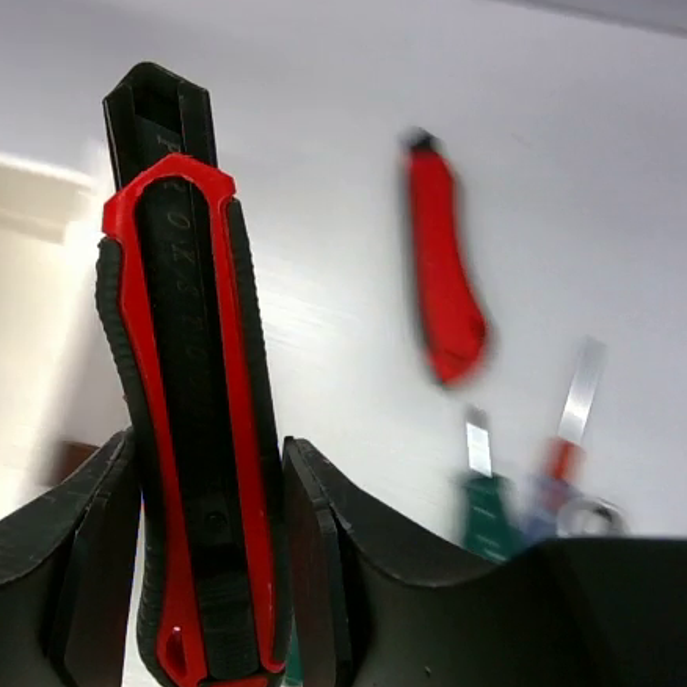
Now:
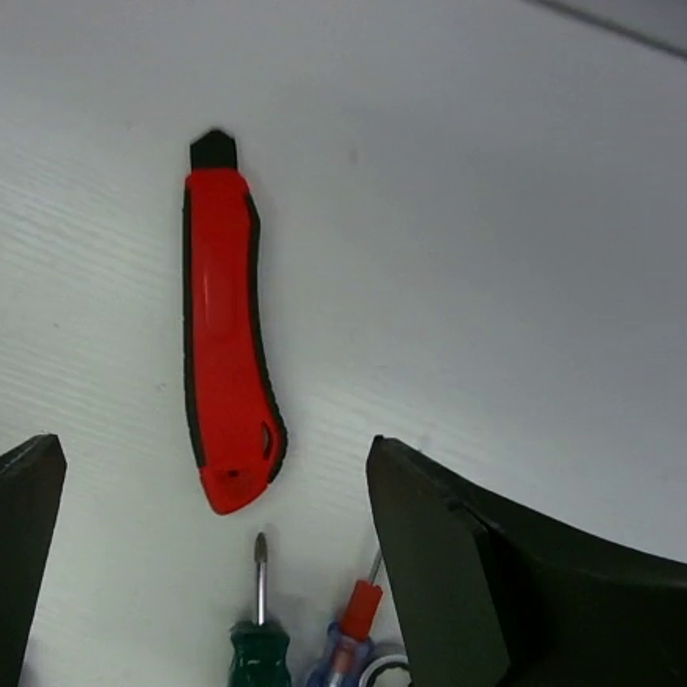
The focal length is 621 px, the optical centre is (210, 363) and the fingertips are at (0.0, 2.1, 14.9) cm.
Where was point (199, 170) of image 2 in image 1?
[416, 160]
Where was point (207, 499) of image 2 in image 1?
[440, 374]
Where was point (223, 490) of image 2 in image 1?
[451, 367]
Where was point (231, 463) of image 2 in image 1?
[454, 349]
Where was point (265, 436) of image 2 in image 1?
[478, 328]
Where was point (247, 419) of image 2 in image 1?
[462, 318]
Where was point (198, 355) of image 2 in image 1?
[424, 275]
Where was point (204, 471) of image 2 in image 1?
[436, 355]
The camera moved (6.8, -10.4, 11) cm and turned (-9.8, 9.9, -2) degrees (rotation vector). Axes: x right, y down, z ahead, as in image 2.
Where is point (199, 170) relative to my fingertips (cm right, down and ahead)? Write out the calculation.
Same point in image 1: (416, 160)
Lens distortion: small
Without the rotation = (416, 160) rotated by (9.8, -9.9, 2) degrees = (321, 52)
Disparity in x = 321 - 199 = 122 px
Pixels from centre = 321 - 210 = 111 px
Depth = (focal length × move right - pixels from centre × move ahead) / disparity = (621 × 6.8 - 111 × 11) / 122 = (4222.8 - 1221) / 122 = 3001.8 / 122 = 24.6 cm
Right of the camera = (x - centre x) × depth / focal length = (199 - 210) × 24.6 / 621 = -0.4 cm
Down from the camera = (y - centre y) × depth / focal length = (170 - 363) × 24.6 / 621 = -7.6 cm
From the fingertips = (right, down, depth) - fingertips = (-0.4, -7.6, 24.6) - (0.0, 2.1, 14.9) = (-0.4, -9.7, 9.7) cm
If I closed now, would that point be between the fingertips? no
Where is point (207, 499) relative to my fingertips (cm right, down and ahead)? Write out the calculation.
Same point in image 1: (440, 374)
Lens distortion: small
Without the rotation = (440, 374) rotated by (9.8, -9.9, 2) degrees = (327, 275)
Disparity in y = 275 - 499 = -224 px
Pixels from centre = 275 - 363 = -88 px
Depth = (focal length × move down - pixels from centre × move ahead) / disparity = (621 × (-10.4) - (-88) × 11) / (-224) = (-6458.4 - (-968)) / (-224) = -5490.4 / (-224) = 24.5 cm
Right of the camera = (x - centre x) × depth / focal length = (207 - 210) × 24.5 / 621 = -0.1 cm
Down from the camera = (y - centre y) × depth / focal length = (499 - 363) × 24.5 / 621 = 5.4 cm
From the fingertips = (right, down, depth) - fingertips = (-0.1, 5.4, 24.5) - (0.0, 2.1, 14.9) = (-0.1, 3.3, 9.6) cm
If I closed now, would that point be between the fingertips? no
